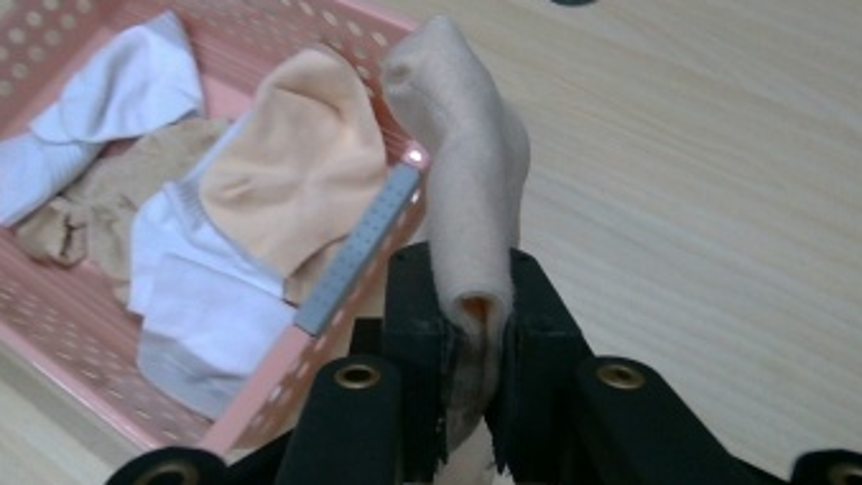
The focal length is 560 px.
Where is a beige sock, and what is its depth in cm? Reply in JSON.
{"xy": [292, 182], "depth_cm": 29.1}
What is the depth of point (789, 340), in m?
0.269
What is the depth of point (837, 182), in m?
0.296
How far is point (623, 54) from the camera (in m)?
0.337
